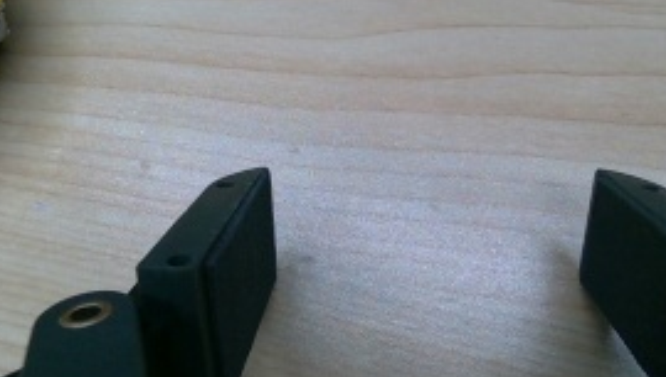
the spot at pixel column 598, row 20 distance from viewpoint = 0.136 m
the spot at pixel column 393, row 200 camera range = 0.116 m
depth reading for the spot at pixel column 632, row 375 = 0.094 m
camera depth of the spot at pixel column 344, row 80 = 0.133 m
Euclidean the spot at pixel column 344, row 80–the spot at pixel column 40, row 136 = 0.072 m
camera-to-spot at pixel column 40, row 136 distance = 0.131 m
